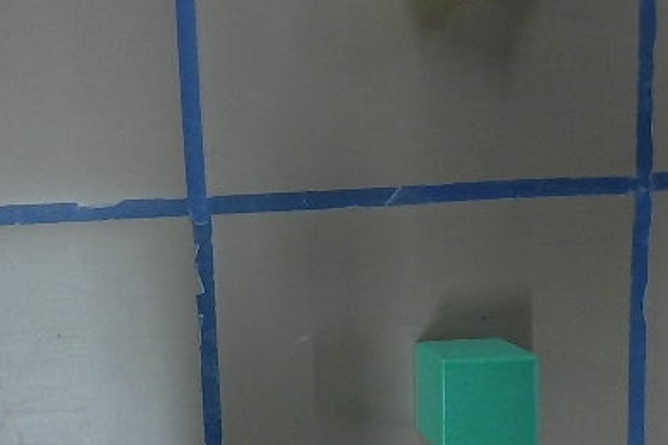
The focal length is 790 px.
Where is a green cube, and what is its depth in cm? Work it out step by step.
Position in the image: (479, 394)
Endpoints: (414, 397), (539, 397)
Size in pixels = 539 - 414 = 125 px
Actual size ≈ 6.4 cm
Distance = focal length * actual size / size in pixels = 790 * 6.4 / 125 = 40.4 cm
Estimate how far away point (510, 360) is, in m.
0.387
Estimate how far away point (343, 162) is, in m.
0.417
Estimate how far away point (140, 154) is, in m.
0.408
